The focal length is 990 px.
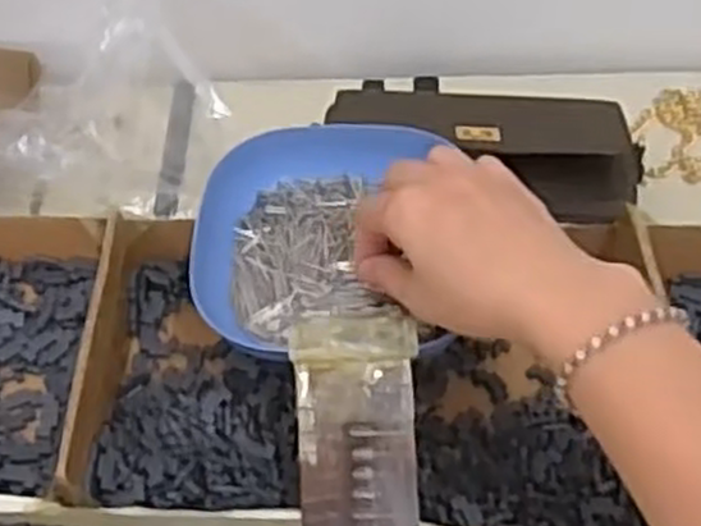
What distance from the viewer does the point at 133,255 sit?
53.4 cm

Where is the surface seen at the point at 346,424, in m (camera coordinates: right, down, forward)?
(-0.004, 0.068, 0.432)

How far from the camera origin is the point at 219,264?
499mm

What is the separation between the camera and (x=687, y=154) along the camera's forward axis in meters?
0.626

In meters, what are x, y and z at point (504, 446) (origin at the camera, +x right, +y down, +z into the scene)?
(0.070, 0.086, 0.491)

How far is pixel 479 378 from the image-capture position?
0.523m

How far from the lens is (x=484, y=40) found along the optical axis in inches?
26.62

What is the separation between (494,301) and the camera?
0.393m

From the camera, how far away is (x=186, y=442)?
0.477m

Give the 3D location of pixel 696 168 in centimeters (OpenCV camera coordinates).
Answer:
(20.1, -5.8, 61.8)

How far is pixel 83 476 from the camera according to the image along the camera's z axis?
43.8cm

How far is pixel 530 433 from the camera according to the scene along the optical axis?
1.632ft
